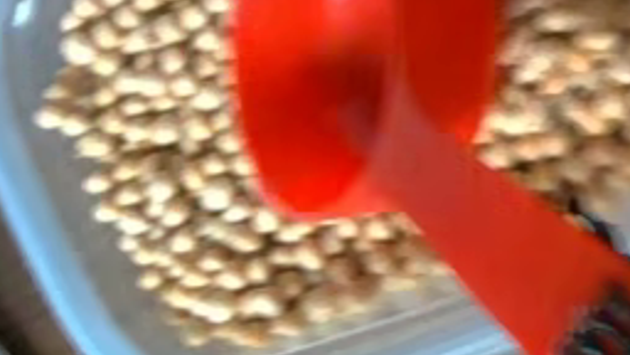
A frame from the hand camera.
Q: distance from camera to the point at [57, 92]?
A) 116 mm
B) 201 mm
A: B) 201 mm
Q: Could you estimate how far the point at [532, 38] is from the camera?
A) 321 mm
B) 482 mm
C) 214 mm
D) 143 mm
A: D) 143 mm
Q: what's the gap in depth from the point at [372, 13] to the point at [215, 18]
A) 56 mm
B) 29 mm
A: B) 29 mm
